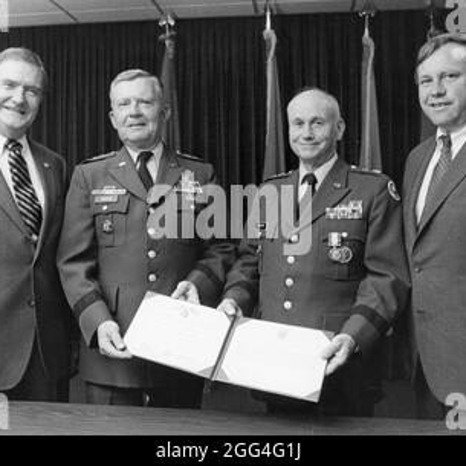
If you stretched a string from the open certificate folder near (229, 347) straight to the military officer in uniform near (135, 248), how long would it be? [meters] Just about 0.51 m.
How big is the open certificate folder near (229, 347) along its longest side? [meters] Probably 0.49 m.
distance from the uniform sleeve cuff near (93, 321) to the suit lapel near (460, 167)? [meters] roughly 1.06 m
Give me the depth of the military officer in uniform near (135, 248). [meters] Approximately 2.44 m.
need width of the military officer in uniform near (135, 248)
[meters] 0.50 m or so.
